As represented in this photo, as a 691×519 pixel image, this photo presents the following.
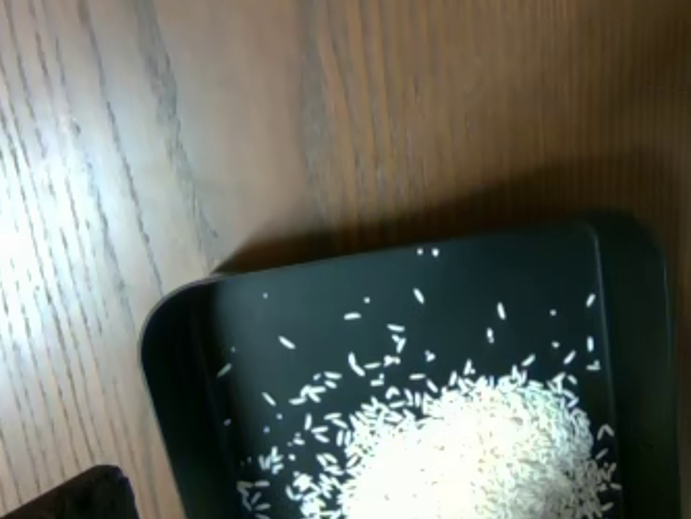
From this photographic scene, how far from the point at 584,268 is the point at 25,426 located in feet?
0.766

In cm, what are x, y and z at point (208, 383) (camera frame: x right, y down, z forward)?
(-5.3, 4.9, 27.9)

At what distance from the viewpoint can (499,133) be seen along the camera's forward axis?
0.261m

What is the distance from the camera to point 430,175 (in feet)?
0.865

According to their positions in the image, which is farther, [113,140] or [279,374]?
[279,374]

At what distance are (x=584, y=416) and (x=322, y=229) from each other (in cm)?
14.2

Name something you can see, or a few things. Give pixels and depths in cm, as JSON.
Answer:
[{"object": "black tray", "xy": [185, 403], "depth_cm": 26.8}, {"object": "rice", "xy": [465, 478], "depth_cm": 29.3}]

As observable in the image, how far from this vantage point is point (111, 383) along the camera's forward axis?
28.2cm

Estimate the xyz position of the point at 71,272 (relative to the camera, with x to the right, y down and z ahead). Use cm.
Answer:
(-10.2, 0.5, 27.1)

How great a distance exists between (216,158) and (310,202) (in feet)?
0.124

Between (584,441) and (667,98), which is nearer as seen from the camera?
(667,98)

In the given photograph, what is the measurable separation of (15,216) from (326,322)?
0.395 ft

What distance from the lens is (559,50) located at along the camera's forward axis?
0.254m

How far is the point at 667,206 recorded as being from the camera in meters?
0.269

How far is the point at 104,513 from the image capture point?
0.305 ft

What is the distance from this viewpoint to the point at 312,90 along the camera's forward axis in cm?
25.5

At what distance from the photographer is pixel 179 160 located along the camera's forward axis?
261 millimetres
